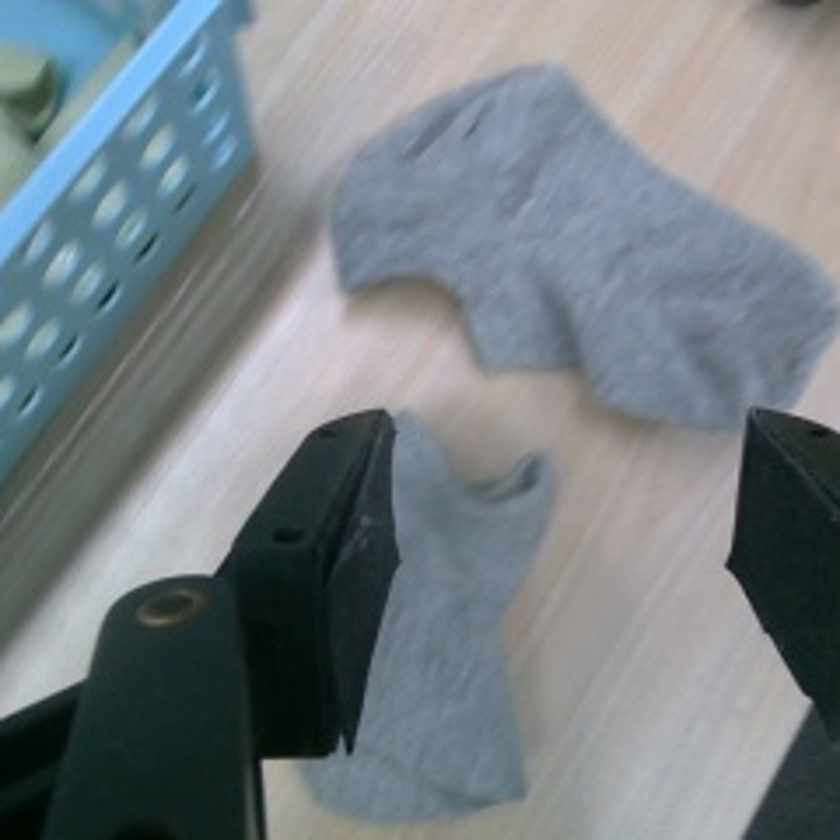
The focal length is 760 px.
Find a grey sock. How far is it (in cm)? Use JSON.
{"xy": [502, 201], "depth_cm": 22.0}
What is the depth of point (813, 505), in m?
0.082
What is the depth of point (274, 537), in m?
0.073
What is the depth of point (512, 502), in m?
0.212
